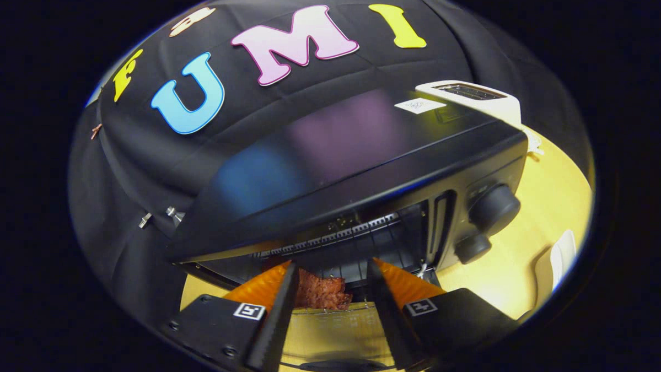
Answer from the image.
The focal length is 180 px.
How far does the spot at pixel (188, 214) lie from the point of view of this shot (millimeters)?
approximately 169 millimeters
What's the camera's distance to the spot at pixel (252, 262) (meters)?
approximately 0.238 meters
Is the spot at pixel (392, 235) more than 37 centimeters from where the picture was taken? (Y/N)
N
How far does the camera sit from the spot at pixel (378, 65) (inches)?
approximately 18.1 inches
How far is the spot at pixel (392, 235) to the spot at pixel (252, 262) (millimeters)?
approximately 213 millimeters
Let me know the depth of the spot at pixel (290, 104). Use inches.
approximately 20.7 inches
